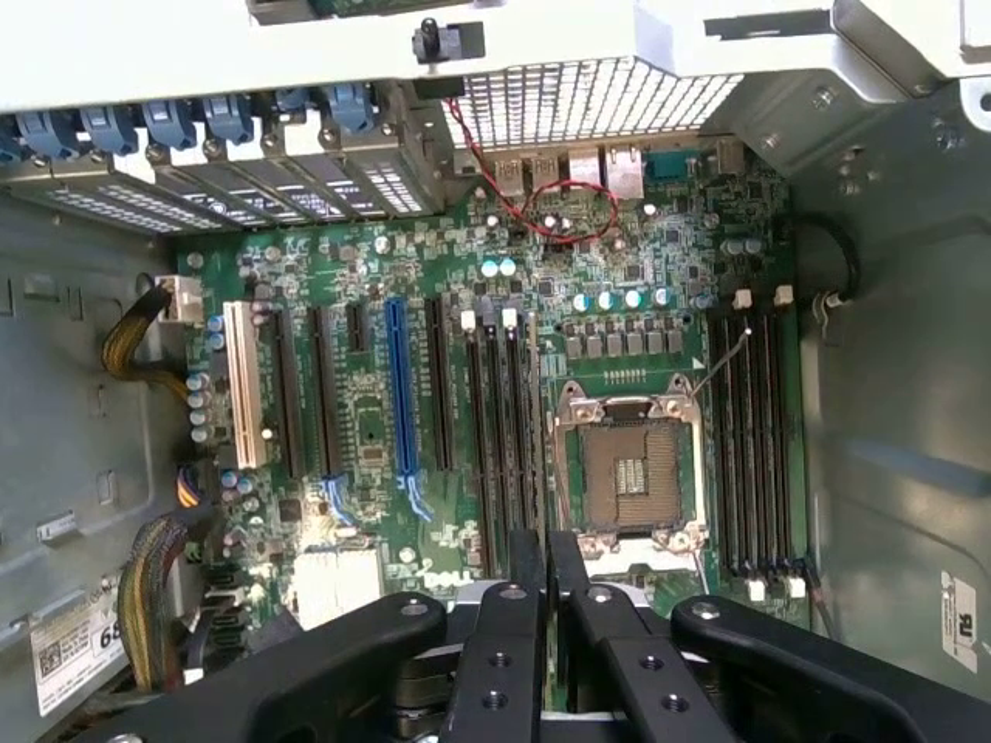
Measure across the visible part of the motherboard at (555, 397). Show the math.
Real size ~ 31.9 cm
Edge pixels: (191, 416), (797, 386)
Size in pixels = sqrt((797 - 191)**2 + (416 - 386)**2) = 607 px
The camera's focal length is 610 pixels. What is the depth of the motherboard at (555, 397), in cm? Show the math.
Distance from the camera = focal length * real size / size in pixels = 610 * 31.9 / 607 = 32.1 cm
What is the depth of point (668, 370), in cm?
31.8
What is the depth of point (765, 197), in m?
0.313
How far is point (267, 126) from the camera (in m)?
0.209
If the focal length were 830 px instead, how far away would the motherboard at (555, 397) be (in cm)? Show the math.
Distance from the camera = focal length * real size / size in pixels = 830 * 31.9 / 607 = 43.6 cm
